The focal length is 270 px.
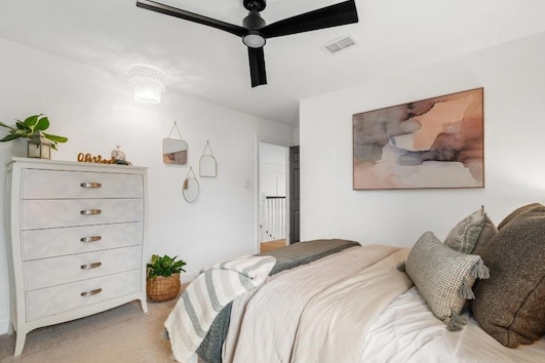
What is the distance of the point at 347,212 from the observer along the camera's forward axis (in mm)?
3127

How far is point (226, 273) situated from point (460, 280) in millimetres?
1076

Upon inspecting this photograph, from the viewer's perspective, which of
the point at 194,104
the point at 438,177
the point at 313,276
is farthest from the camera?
the point at 194,104

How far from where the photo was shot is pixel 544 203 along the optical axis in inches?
75.6

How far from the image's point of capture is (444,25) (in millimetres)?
1987

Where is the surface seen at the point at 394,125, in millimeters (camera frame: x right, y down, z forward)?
(1283, -581, 2749)

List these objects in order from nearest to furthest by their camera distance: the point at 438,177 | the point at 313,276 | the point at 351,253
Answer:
the point at 313,276 → the point at 351,253 → the point at 438,177

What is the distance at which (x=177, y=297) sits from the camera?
114 inches

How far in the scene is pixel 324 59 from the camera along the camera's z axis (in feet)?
8.38

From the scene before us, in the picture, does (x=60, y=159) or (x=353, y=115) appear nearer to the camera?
(x=60, y=159)

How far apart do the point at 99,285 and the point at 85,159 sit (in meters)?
1.12

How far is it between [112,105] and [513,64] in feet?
12.3

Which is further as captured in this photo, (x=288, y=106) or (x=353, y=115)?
(x=288, y=106)

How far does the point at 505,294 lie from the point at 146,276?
2.86m

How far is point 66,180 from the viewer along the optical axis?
2.17 metres

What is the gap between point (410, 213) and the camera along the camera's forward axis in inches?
104

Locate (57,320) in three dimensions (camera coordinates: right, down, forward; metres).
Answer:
(-1.57, 1.03, 2.06)

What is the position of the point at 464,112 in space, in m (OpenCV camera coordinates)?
(1.72, -0.62, 2.32)

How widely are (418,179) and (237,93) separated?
91.5 inches

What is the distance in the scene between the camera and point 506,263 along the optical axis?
89 centimetres

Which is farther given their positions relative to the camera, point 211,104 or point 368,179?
point 211,104

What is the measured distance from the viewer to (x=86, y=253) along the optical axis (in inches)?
87.5

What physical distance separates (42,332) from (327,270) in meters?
2.34
